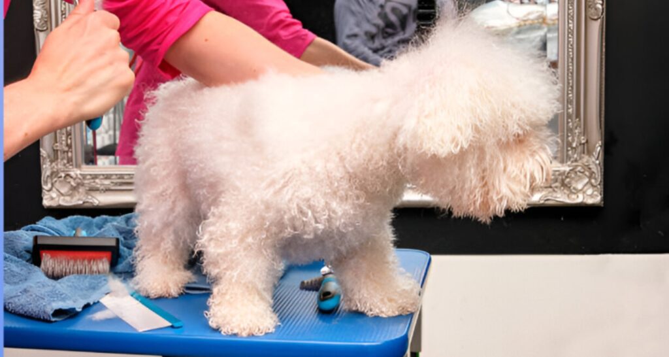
The distance from the camera to the grooming clipper is 4.1 feet.
The estimated depth of the slicker brush from the camera is 4.5 feet.
The longest visible dimension of the white curly dog is 1.6 feet.
